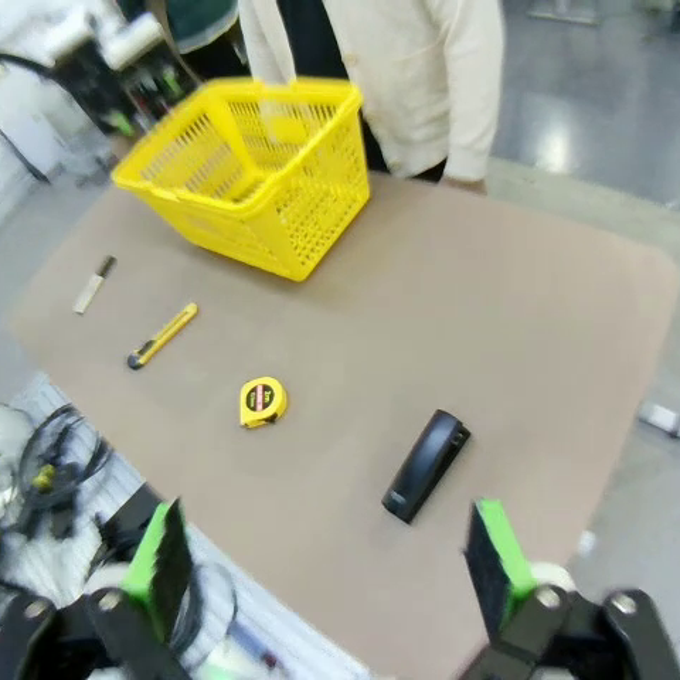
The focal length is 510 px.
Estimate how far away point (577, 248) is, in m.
0.600
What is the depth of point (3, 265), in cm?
325.9
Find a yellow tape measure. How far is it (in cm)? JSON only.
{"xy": [262, 397], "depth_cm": 63.3}
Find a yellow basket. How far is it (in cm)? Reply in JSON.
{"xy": [254, 169], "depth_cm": 90.8}
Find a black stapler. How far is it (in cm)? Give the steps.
Position in the image: (445, 435)
Opposite edges: (392, 512), (456, 418)
Size in the image = sqrt((456 - 392)**2 + (512 - 418)**2) = 114 px
Actual size ~ 11.2 cm
Distance from the camera = focal length * actual size / size in the image = 510 * 11.2 / 114 = 50.1 cm
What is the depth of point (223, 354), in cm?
72.3
